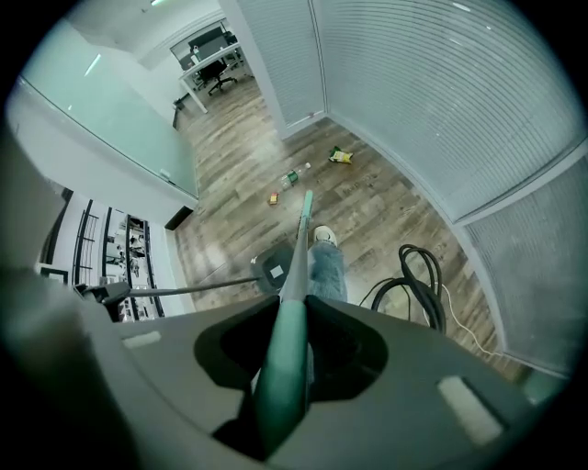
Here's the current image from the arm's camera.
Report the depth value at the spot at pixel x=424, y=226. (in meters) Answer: I'd estimate 0.658 meters.
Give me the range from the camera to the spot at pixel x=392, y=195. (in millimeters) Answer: Maybe 750 millimeters.
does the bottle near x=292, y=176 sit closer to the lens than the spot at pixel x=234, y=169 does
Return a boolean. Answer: True
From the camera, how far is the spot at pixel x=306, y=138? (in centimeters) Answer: Approximately 101.4 centimeters.
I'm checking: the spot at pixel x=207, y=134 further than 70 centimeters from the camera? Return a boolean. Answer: True
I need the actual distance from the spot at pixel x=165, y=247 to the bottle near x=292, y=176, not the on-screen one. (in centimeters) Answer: Approximately 122.2 centimeters.
